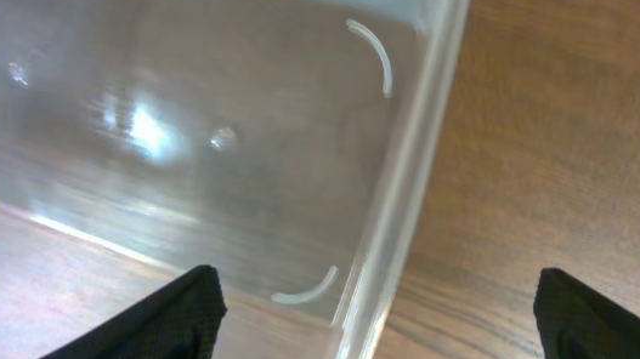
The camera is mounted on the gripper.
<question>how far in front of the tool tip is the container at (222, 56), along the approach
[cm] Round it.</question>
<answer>13 centimetres.</answer>
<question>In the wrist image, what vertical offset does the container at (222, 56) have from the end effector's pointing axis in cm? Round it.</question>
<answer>Up: 3 centimetres.</answer>
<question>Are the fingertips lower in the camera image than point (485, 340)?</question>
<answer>No.</answer>
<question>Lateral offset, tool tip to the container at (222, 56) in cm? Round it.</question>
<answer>Left: 8 centimetres.</answer>
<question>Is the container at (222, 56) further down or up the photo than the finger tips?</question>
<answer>Up.</answer>
